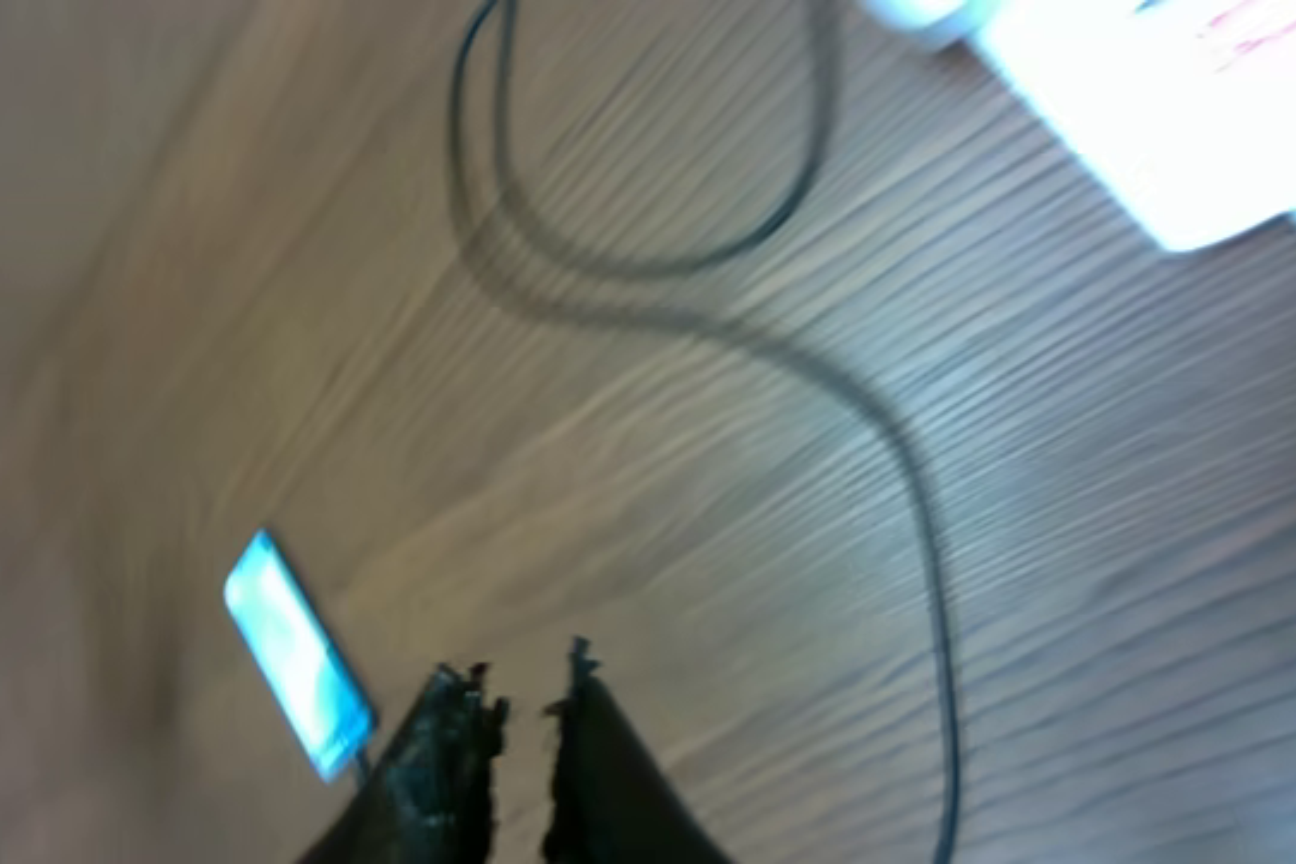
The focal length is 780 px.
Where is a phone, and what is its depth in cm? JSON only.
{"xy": [318, 692], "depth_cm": 51.7}
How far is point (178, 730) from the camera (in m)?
0.641
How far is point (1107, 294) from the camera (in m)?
0.266
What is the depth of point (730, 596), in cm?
35.4
